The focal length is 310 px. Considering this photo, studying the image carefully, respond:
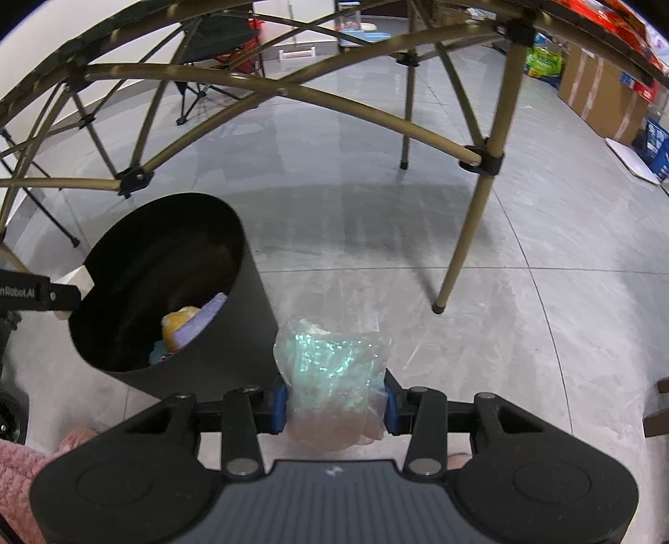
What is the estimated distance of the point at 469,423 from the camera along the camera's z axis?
8.6cm

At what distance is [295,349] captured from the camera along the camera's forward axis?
0.12m

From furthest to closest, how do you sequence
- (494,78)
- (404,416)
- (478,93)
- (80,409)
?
1. (494,78)
2. (478,93)
3. (80,409)
4. (404,416)

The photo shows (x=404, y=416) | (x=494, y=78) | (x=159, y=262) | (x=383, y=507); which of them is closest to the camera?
(x=383, y=507)

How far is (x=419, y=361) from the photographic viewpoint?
48.4cm

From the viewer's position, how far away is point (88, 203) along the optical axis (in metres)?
0.78

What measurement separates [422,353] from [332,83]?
118.8cm

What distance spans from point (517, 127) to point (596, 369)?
950 mm

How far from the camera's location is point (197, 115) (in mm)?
1009

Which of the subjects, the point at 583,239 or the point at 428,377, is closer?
the point at 428,377

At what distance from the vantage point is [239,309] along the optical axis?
255mm

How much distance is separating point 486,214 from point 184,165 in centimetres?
86.3

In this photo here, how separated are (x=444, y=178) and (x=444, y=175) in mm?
15

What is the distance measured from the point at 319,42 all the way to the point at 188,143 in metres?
1.68

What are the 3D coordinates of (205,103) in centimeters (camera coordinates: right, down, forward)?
(-57.7, -87.8, 107.5)

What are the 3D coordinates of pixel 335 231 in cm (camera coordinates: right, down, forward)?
(-0.3, -14.7, 63.0)

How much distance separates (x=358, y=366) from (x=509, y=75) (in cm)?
27.2

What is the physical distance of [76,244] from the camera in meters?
0.67

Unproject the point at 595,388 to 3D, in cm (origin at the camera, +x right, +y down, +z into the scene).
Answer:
(50.3, 16.7, 42.8)

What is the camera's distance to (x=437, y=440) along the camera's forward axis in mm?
66

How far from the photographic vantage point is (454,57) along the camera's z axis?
4.786 ft

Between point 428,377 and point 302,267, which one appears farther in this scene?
point 302,267
